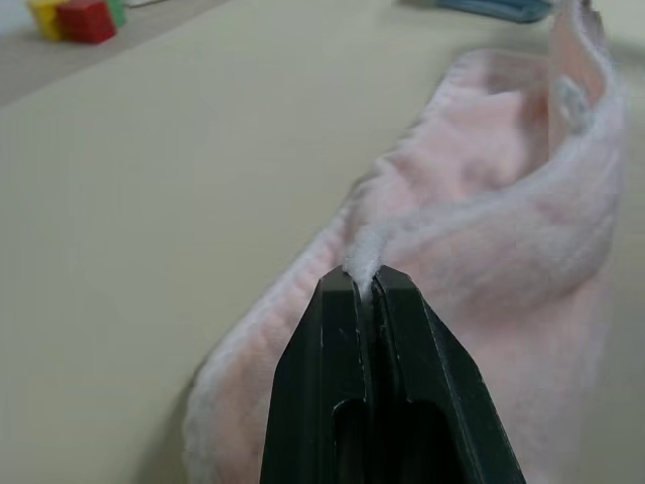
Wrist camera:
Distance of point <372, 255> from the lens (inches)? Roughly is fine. 4in.
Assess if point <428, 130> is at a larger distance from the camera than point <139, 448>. Yes.
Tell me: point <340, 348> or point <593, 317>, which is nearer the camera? Point <340, 348>.
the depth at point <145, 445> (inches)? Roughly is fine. 5in.
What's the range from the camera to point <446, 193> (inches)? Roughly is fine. 8in.
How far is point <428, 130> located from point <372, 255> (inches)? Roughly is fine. 8in.
